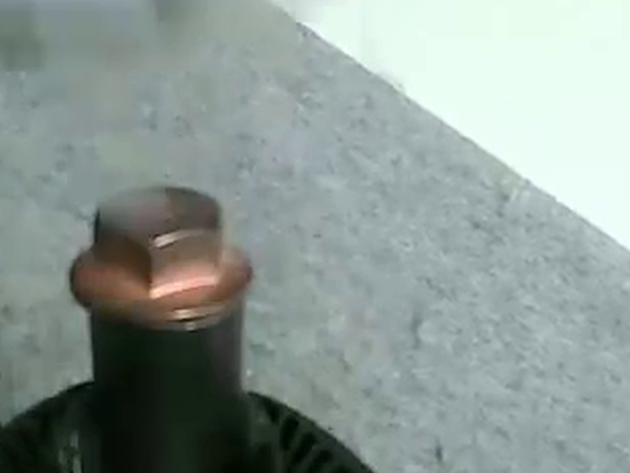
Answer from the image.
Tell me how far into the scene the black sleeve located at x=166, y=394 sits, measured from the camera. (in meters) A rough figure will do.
0.11 meters
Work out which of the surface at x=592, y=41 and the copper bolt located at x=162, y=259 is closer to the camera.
the copper bolt located at x=162, y=259
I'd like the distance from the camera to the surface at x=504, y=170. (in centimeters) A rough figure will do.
46 centimeters
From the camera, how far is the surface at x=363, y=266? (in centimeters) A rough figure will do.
35 centimeters
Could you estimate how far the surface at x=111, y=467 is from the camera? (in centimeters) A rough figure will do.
12 centimeters
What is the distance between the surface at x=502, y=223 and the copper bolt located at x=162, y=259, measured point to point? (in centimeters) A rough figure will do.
33 centimeters
